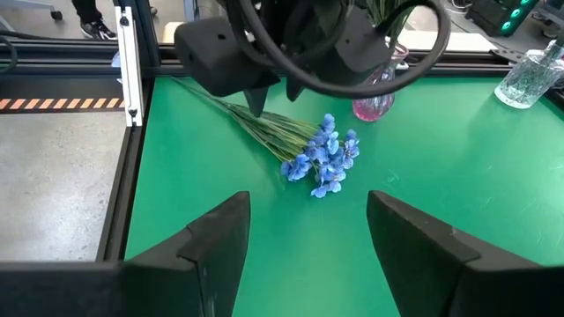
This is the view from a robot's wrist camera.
### Need to know: does aligning with the blue flower sprig @ (330, 154) require a leftward move of the jaws?
Options: No | Yes
No

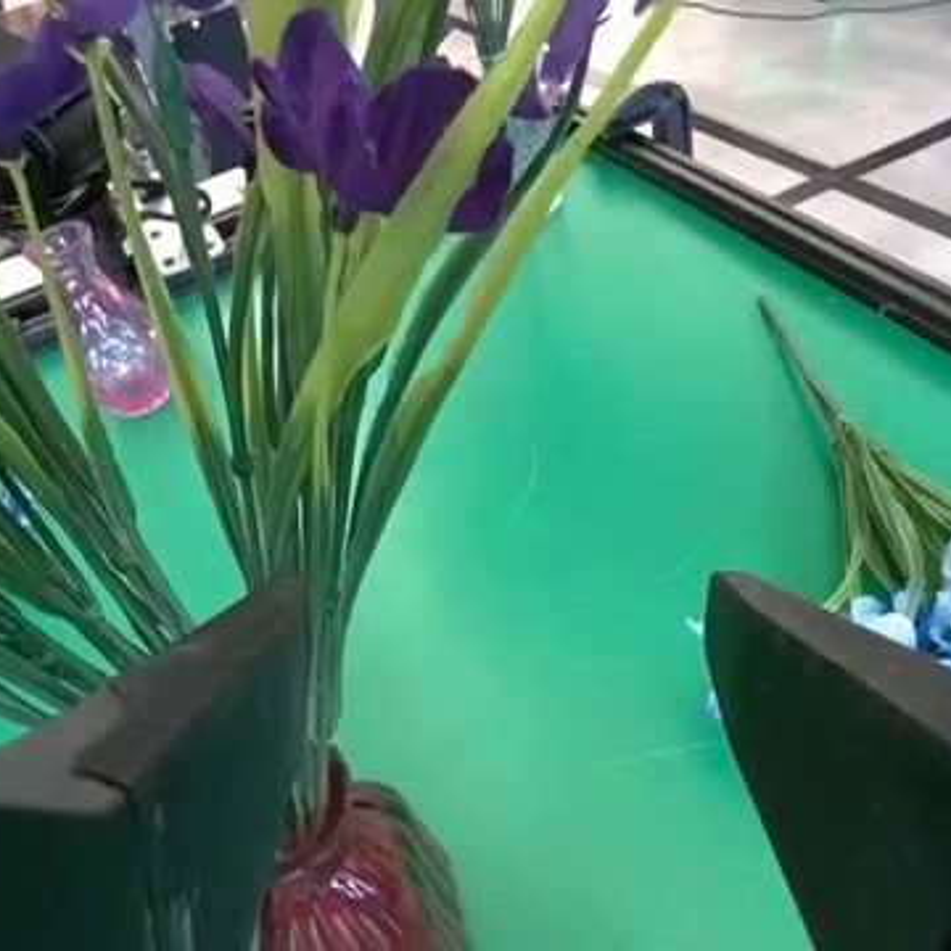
### Need to know: does aligning with the red vase require a leftward move of the jaws?
Options: No | Yes
Yes

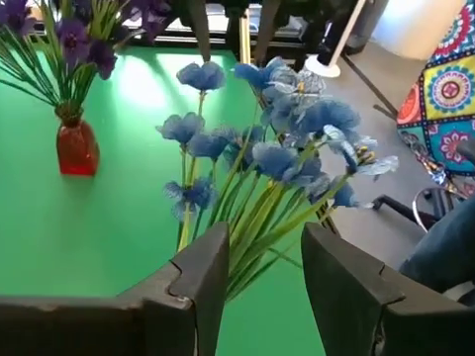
### Need to know: does aligning with the red vase require a leftward move of the jaws?
Options: Yes | No
Yes

